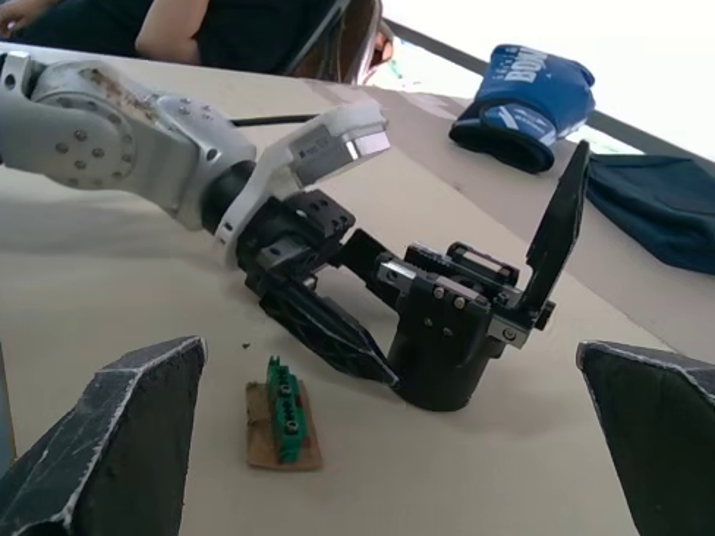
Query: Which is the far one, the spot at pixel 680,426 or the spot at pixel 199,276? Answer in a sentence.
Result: The spot at pixel 199,276 lies farther out.
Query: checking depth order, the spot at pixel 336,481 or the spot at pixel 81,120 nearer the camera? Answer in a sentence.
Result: The spot at pixel 336,481 is in front.
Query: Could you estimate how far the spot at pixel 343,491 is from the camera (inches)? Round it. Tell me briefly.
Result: Maybe 9in.
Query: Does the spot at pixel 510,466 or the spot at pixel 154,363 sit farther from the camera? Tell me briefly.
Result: The spot at pixel 510,466.
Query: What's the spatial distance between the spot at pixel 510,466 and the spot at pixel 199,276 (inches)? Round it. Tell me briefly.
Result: Somewhere around 8in.
